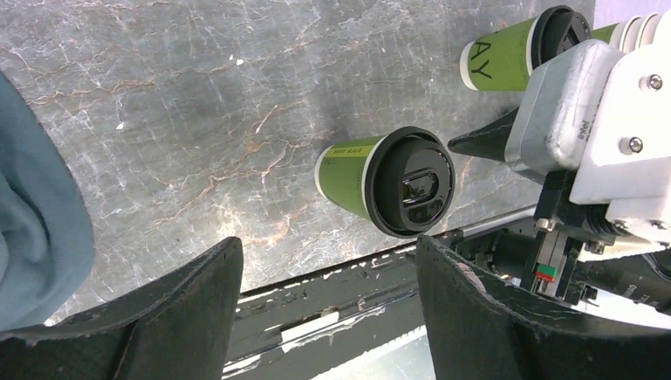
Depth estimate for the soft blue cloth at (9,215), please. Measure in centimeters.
22.1

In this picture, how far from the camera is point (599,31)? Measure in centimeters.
52.1

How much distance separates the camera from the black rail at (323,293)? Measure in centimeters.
40.7

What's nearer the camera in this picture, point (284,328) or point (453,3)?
point (284,328)

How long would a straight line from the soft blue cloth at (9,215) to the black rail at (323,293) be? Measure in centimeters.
27.8

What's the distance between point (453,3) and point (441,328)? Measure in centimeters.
45.0

